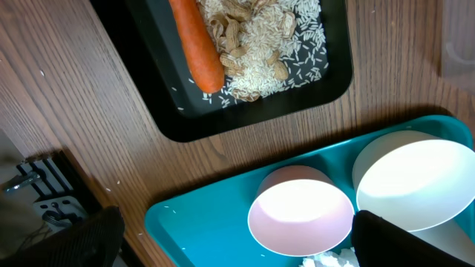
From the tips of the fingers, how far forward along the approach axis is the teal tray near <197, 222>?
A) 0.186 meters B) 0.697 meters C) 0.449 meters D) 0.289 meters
A
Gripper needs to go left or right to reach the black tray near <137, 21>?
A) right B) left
B
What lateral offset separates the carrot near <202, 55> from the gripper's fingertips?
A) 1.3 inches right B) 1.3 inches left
B
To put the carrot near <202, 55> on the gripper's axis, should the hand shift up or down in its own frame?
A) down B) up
B
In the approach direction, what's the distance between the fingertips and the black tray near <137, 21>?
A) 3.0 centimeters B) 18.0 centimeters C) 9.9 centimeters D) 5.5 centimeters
B
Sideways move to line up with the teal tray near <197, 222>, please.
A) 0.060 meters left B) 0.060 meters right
A
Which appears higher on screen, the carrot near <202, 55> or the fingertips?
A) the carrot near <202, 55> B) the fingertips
A
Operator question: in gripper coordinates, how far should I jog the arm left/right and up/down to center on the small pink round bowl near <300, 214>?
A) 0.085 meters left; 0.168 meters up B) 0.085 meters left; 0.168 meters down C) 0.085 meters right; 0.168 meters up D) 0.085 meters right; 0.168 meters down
D
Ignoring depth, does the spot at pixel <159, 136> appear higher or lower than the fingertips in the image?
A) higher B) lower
A
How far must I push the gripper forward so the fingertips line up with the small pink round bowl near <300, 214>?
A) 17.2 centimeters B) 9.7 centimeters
A
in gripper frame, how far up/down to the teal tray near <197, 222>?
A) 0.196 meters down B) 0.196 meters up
A
